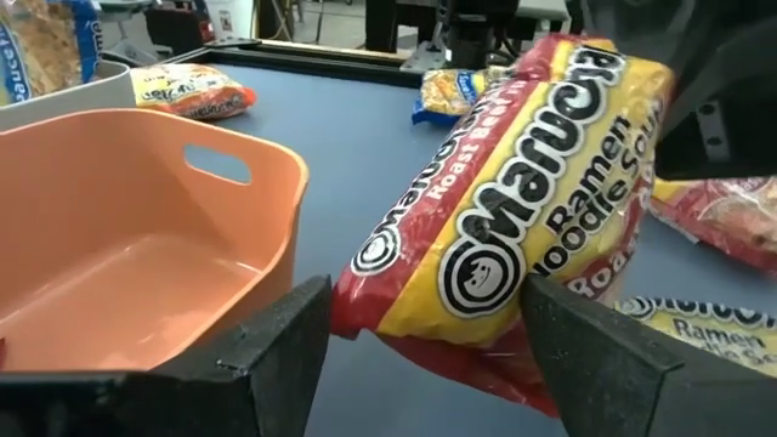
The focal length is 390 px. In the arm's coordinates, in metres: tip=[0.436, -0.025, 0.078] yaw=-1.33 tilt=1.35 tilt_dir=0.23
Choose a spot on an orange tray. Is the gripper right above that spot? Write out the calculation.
Orange tray: at (134, 243)
Spot straight below the gripper: (428, 290)
Error right in the image ≈ -0.159 m
Error up in the image ≈ 0.105 m
Image right, in the arm's axes = (cos(yaw), sin(yaw)) = (cos(-1.33), sin(-1.33)) = (0.238, -0.971)
Image up, in the arm's axes = (-sin(yaw), cos(yaw)) = (0.971, 0.238)
Move = error right * image right + error up * image up = -0.159 * (0.238, -0.971) + 0.105 * (0.971, 0.238) = (0.064, 0.179) m
Target = tip + move = (0.436, -0.025) + (0.064, 0.179) = (0.500, 0.154) m
Length of the move = sqrt(0.064^2 + 0.179^2) = 0.190 m
Lined up (within 0.02 m)? 0.190 >= 0.02, so no
